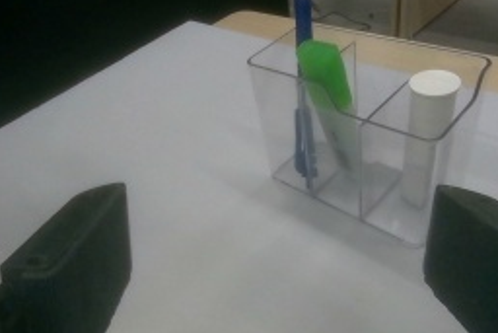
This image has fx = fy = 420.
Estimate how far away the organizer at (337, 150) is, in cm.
24.8
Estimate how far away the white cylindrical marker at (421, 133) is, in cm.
23.9
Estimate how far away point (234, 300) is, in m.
0.26
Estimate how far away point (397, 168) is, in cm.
23.3
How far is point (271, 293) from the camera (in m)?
0.26
